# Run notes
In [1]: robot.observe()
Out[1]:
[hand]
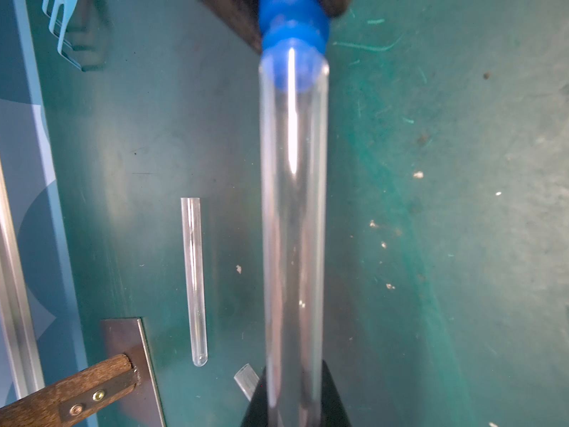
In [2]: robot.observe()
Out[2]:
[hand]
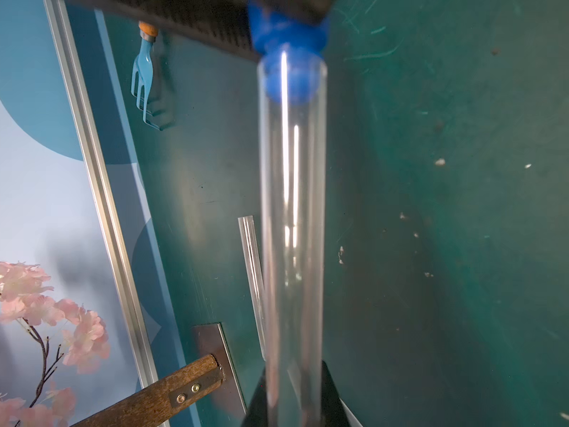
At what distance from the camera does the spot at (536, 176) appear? approx. 3.6 inches
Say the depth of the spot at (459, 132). approx. 4.3 inches
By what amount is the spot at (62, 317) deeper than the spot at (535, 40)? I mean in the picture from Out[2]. approx. 9.8 inches
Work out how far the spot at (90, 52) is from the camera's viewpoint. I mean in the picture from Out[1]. approx. 11.8 inches
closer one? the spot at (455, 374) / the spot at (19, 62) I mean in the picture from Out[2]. the spot at (455, 374)
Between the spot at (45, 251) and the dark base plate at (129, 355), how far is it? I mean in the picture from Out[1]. approx. 10.2 inches
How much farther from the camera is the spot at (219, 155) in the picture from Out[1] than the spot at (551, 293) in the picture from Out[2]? 4.0 inches
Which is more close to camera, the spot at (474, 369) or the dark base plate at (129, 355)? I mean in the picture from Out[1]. the spot at (474, 369)
